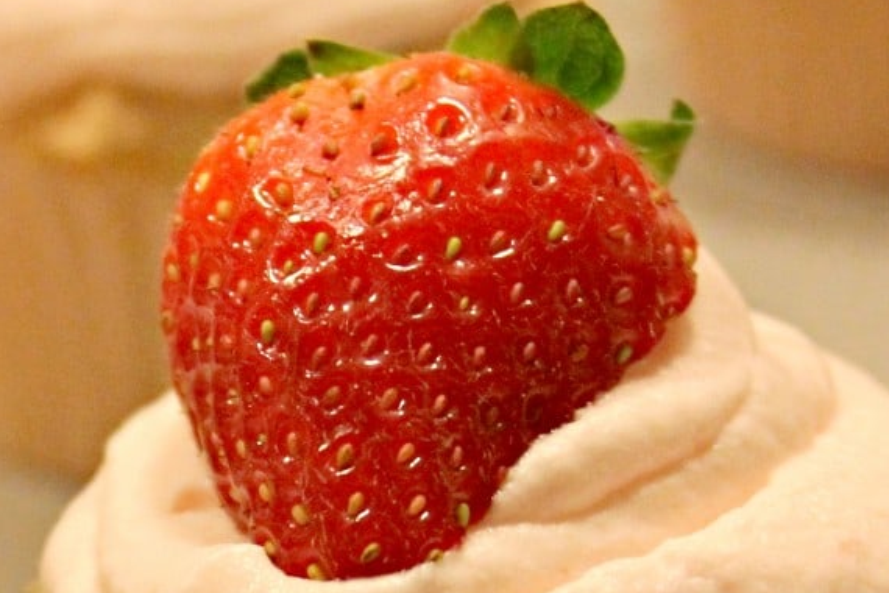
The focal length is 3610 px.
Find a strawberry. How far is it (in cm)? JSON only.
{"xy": [417, 281], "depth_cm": 24.7}
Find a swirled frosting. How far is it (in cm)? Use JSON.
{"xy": [560, 592], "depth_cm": 25.0}
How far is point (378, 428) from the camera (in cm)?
24.8
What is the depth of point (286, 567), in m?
0.254
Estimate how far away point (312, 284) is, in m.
0.248
